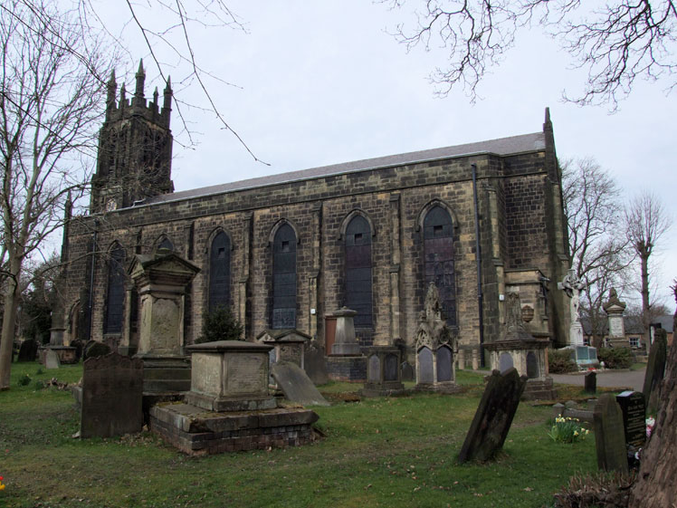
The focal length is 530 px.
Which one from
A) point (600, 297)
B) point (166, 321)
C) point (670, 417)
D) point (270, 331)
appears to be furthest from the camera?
point (600, 297)

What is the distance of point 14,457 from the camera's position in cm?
627

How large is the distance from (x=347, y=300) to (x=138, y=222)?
13203 mm

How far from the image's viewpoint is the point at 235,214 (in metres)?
26.2

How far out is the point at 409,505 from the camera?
4.41 meters

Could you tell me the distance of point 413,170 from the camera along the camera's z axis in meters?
22.8

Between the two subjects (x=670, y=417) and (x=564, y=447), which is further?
(x=564, y=447)

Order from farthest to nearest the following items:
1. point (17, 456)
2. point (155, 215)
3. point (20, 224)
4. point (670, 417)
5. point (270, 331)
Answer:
point (155, 215), point (270, 331), point (20, 224), point (17, 456), point (670, 417)

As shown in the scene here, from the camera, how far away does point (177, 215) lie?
27.8m

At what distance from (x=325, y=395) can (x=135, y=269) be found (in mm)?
5086

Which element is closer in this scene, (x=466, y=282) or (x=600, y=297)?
(x=466, y=282)

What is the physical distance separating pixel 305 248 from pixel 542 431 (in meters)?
17.6

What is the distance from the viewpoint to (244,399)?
23.0ft

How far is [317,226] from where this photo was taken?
24.0 meters

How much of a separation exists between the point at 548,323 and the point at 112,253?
22.3 metres

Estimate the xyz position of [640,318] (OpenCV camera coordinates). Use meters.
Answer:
(29.98, 6.38, 52.44)

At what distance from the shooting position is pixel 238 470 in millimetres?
5660

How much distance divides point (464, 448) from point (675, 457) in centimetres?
261

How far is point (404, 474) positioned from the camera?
543cm

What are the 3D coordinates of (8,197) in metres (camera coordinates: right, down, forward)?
(-7.93, -1.35, 12.69)

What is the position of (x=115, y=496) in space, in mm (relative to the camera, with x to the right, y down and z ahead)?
(-2022, 2198, 4785)

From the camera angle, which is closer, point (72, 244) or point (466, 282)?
point (466, 282)

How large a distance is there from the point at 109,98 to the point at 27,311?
2877cm
